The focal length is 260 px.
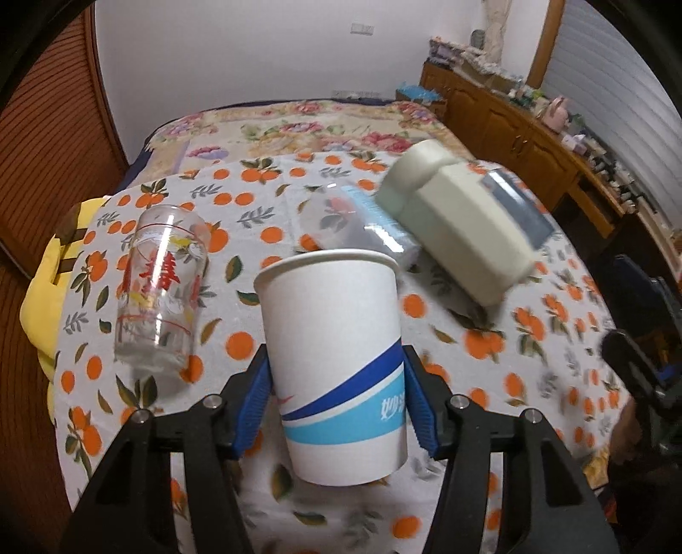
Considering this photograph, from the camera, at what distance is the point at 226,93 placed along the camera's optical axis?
1.43 meters

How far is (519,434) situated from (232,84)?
216.8 centimetres

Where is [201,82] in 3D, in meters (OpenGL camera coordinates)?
(-0.990, 1.444, -1.271)

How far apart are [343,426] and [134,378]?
0.17m

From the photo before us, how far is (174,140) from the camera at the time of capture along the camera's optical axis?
0.77 m

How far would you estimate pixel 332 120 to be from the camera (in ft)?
3.17

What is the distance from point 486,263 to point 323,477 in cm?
17.1

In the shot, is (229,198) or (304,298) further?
(229,198)

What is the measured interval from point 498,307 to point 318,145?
822mm

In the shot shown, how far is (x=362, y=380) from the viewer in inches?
3.30

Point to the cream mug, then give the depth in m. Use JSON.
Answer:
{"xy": [460, 230], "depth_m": 0.178}

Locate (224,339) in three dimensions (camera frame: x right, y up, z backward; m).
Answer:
(-0.082, -0.041, -0.172)

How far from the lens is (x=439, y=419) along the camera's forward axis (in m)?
0.07

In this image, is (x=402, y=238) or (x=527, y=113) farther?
(x=527, y=113)

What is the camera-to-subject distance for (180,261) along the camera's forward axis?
0.15m

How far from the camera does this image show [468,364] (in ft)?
0.60

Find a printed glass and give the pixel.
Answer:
(160,290)

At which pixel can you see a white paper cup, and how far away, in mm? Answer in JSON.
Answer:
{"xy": [337, 367], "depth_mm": 84}

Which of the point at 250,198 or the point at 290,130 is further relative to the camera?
the point at 290,130

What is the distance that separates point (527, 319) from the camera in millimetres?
214
